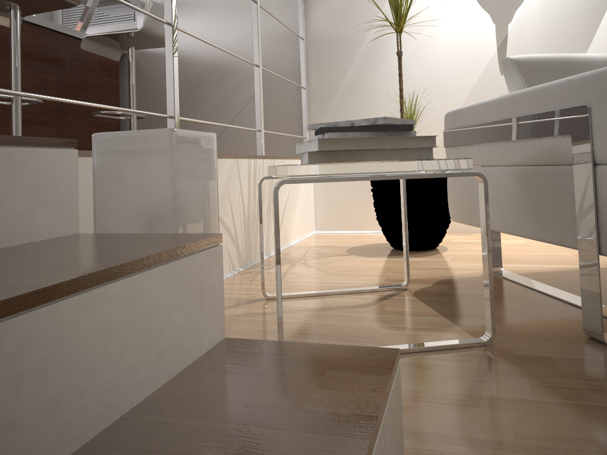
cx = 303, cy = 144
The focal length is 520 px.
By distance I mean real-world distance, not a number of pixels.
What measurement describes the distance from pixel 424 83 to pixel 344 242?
1004 mm

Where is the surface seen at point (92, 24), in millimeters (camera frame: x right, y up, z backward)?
(-1534, 871, -3768)

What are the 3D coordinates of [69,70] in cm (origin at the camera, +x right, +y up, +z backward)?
(-135, 43, -298)

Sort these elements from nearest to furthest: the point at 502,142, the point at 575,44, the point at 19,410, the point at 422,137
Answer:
the point at 19,410, the point at 422,137, the point at 502,142, the point at 575,44

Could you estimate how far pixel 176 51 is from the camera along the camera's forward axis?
1672 mm

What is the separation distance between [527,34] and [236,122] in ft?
5.73

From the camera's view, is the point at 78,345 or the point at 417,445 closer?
the point at 78,345

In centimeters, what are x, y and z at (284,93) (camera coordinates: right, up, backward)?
(-12, 31, -317)

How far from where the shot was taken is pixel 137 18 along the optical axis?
3487 mm

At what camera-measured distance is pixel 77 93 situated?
3.04 metres

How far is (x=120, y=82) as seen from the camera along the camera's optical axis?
351 cm

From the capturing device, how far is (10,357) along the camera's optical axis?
0.40m

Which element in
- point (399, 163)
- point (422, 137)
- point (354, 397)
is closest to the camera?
point (354, 397)

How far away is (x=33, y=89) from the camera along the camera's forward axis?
2.72 m

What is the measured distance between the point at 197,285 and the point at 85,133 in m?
2.68

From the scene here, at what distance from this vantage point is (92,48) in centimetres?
284

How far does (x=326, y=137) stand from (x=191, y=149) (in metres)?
0.31

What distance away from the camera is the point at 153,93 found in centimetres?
343

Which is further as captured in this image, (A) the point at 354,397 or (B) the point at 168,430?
(A) the point at 354,397

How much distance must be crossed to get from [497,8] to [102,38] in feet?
7.05

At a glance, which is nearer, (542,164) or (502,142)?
(542,164)

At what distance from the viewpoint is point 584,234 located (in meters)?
1.12

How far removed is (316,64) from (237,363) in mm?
2585
